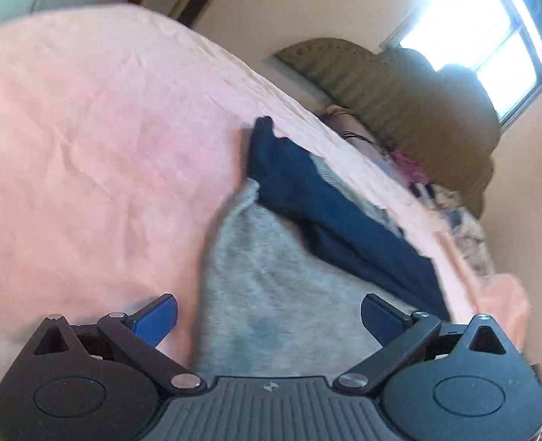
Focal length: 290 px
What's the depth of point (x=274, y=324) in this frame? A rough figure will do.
Close to 7 in.
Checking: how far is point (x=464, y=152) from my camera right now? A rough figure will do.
It's about 62 in away.
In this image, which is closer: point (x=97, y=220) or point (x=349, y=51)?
The nearer one is point (x=97, y=220).
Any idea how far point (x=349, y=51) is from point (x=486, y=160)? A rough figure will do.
I'd say 52 in.
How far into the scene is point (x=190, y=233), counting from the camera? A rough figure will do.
7 in.
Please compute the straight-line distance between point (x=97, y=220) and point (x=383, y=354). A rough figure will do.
Somewhere around 6 in.
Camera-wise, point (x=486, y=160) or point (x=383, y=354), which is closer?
It's point (x=383, y=354).
